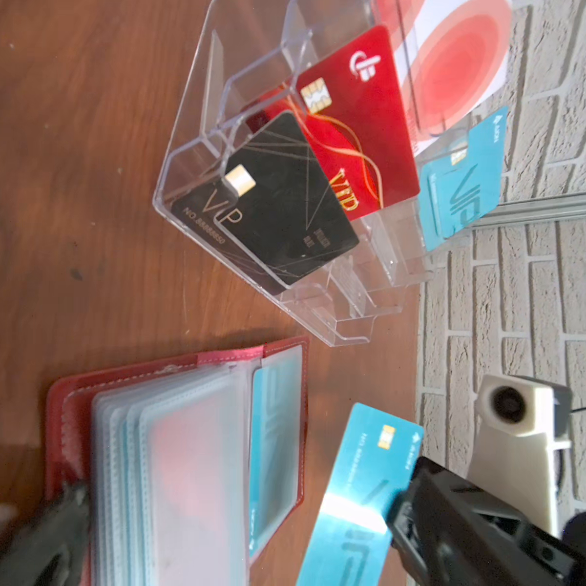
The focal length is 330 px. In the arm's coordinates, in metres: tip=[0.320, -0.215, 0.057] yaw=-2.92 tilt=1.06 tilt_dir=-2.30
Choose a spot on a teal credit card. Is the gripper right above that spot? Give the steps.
Teal credit card: at (350, 540)
Spot straight below the gripper: (184, 473)
Offset right in the picture ≈ 0.081 m
Offset up in the picture ≈ -0.049 m
Picture right, in the arm's axes = (cos(yaw), sin(yaw)) = (cos(-2.92), sin(-2.92)) = (-0.976, -0.220)
Picture up, in the arm's axes = (-sin(yaw), cos(yaw)) = (0.220, -0.976)
Move = offset right × picture right + offset up × picture up = 0.081 × (-0.976, -0.220) + (-0.049) × (0.220, -0.976) = (-0.090, 0.030) m
Target = tip + move = (0.320, -0.215) + (-0.090, 0.030) = (0.230, -0.185) m
Distance to move = √((-0.090)² + 0.030²) = 0.095 m
Lined up (within 0.02 m)? 0.095 ≥ 0.02, so no
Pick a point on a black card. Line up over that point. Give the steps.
Black card: at (288, 220)
Spot straight below the gripper: (184, 473)
Offset right in the picture ≈ 0.050 m
Offset up in the picture ≈ 0.089 m
Picture right, in the arm's axes = (cos(yaw), sin(yaw)) = (cos(-2.92), sin(-2.92)) = (-0.976, -0.220)
Picture up, in the arm's axes = (-sin(yaw), cos(yaw)) = (0.220, -0.976)
Move = offset right × picture right + offset up × picture up = 0.050 × (-0.976, -0.220) + 0.089 × (0.220, -0.976) = (-0.029, -0.098) m
Target = tip + move = (0.320, -0.215) + (-0.029, -0.098) = (0.291, -0.313) m
Distance to move = √((-0.029)² + (-0.098)²) = 0.102 m
Lined up already (within 0.02 m)? 0.102 ≥ 0.02, so no
